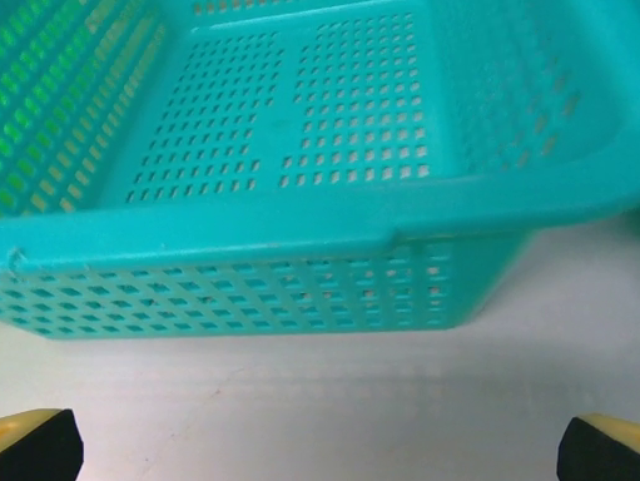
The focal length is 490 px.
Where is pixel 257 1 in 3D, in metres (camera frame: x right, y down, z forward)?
(-0.048, -0.181, 0.379)

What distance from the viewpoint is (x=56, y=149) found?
0.841 ft

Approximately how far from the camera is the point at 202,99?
325 millimetres

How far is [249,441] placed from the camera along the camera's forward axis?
0.17 meters

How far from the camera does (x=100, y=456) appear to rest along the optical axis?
0.18 metres

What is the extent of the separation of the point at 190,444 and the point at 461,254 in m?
0.12

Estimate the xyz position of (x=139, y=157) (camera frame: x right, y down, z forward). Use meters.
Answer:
(-0.108, -0.050, 0.294)

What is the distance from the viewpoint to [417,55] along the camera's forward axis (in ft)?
1.02

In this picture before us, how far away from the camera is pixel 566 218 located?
9.1 centimetres

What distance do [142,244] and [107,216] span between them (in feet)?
0.04

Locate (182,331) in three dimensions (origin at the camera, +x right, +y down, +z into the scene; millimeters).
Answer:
(-56, 37, 197)

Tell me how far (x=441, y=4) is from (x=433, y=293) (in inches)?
8.90

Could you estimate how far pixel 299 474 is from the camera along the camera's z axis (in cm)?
16.3

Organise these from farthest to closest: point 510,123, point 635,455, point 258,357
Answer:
point 258,357, point 510,123, point 635,455

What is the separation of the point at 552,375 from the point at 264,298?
104 mm

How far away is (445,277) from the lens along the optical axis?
140 millimetres

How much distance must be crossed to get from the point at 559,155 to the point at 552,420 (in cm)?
8.8

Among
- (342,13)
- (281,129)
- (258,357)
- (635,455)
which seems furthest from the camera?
(342,13)

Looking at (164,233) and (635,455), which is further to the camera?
(164,233)

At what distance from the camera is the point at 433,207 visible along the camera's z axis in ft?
0.31

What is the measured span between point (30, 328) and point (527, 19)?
0.722 ft

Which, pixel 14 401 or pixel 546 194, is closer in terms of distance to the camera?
pixel 546 194

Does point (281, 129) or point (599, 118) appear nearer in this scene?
point (599, 118)
